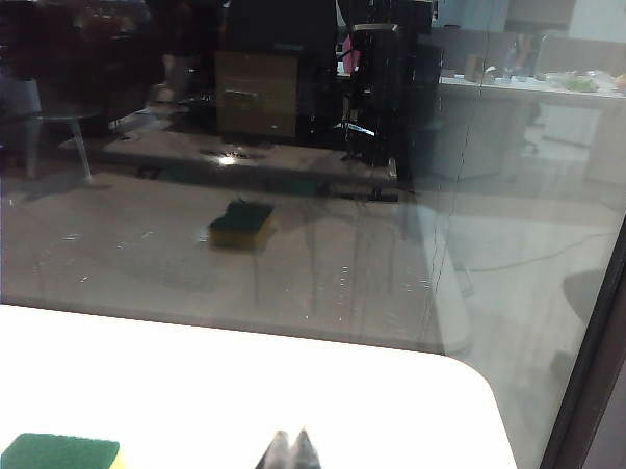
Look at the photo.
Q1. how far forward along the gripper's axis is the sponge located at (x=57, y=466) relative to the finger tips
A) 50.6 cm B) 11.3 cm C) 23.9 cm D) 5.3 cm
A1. B) 11.3 cm

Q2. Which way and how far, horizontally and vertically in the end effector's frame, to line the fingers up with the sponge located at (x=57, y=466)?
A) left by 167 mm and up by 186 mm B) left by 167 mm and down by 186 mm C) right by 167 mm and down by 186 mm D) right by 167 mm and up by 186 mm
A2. B) left by 167 mm and down by 186 mm

